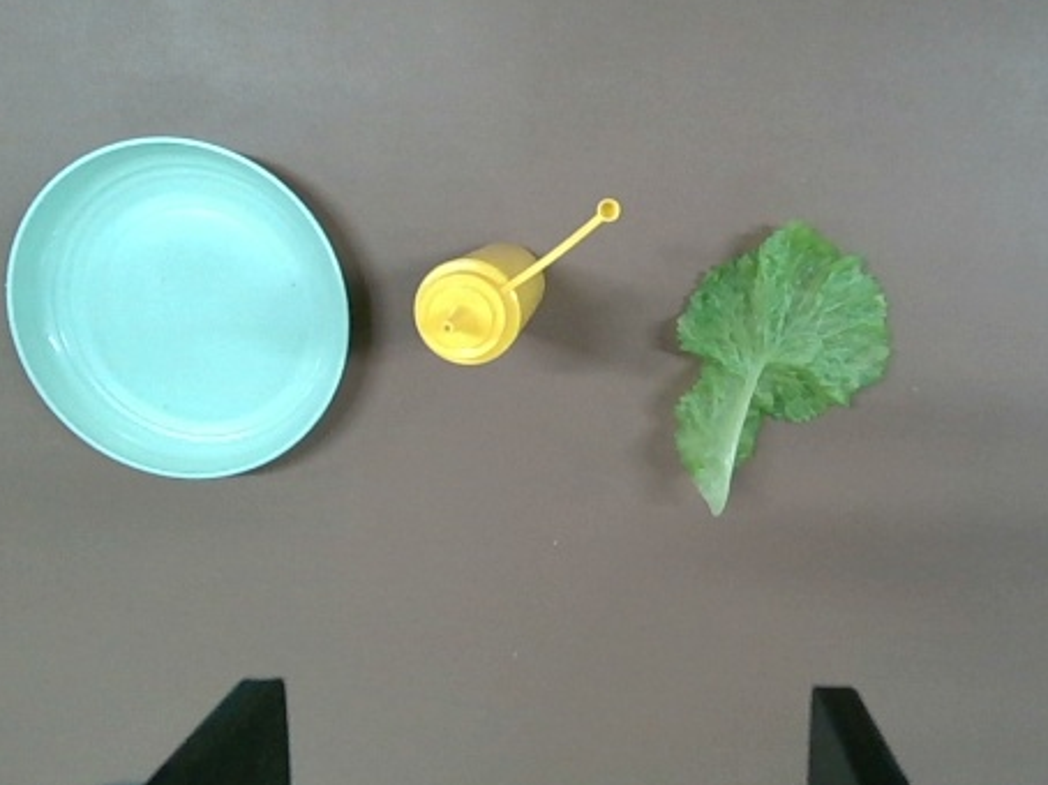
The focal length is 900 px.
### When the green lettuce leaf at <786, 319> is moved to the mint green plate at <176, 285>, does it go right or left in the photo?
left

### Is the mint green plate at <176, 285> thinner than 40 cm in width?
yes

